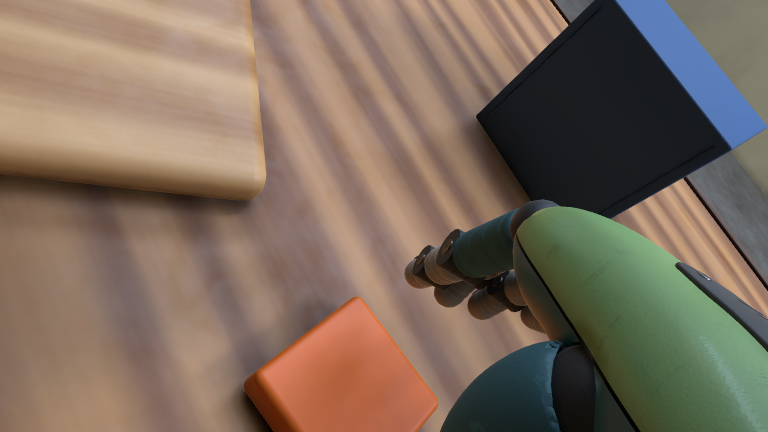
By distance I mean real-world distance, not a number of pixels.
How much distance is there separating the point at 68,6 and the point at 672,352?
290 mm

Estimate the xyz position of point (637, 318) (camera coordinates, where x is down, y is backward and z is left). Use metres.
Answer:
(0.018, -0.086, -0.044)

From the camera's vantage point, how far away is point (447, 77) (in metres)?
0.44

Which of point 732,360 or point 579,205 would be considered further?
point 579,205

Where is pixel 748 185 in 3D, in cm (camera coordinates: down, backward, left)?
(-21.7, -353.6, -259.8)

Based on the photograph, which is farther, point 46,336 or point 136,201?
point 136,201

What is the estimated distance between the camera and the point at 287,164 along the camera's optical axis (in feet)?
0.99

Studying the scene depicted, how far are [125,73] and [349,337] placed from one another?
0.556 feet

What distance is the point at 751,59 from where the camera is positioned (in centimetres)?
348.2

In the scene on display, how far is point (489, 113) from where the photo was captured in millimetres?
425

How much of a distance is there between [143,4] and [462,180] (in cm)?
23.9

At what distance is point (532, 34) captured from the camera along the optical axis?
1.931 ft

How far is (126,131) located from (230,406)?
0.13 m

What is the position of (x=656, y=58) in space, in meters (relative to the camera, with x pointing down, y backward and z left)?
(-0.103, -0.324, -0.178)

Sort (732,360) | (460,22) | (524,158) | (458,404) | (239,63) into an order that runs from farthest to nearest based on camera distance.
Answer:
(460,22), (524,158), (239,63), (458,404), (732,360)

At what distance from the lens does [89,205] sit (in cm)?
22.9

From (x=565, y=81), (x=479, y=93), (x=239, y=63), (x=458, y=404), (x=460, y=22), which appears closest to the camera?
(x=458, y=404)

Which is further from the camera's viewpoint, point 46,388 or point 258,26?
point 258,26

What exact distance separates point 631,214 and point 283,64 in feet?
1.21

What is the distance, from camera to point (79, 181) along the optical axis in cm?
22.5

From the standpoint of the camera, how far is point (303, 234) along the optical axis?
11.11 inches

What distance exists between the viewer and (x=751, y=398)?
6.8 centimetres

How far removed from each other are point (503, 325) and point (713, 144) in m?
0.17
